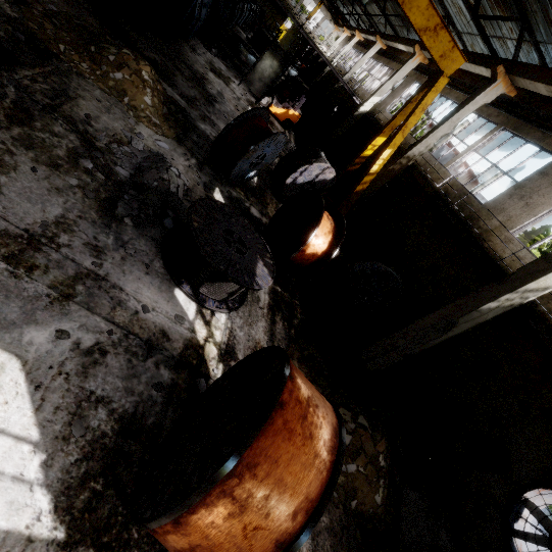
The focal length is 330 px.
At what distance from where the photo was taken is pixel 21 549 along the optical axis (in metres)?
2.60

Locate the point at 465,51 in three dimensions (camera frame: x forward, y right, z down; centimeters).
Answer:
(1435, 808, -961)

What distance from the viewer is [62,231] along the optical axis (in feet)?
14.9

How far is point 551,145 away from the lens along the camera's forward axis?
12.2 m

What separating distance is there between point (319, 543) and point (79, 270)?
17.2 ft

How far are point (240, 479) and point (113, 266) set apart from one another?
3.66 m

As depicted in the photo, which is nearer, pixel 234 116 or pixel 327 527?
pixel 327 527

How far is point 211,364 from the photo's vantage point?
5.20 metres

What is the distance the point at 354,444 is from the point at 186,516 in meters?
4.36

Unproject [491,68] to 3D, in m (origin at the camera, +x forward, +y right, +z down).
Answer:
(11.58, 7.37, -7.13)

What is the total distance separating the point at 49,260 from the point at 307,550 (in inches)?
209

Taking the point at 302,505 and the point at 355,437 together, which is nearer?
the point at 302,505

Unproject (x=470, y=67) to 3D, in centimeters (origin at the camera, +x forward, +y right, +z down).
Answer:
(1375, 794, -853)

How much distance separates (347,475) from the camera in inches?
229

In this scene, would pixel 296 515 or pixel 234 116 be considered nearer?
pixel 296 515

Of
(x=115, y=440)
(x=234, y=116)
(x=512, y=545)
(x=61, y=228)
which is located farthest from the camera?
(x=234, y=116)

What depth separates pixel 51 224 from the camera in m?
4.46

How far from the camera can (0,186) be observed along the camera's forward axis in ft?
13.8

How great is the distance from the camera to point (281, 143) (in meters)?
9.20

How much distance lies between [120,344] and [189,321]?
1283 millimetres

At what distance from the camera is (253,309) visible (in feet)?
22.6

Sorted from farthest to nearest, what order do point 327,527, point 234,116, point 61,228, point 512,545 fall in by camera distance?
point 234,116, point 512,545, point 327,527, point 61,228

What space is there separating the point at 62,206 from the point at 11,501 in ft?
12.3
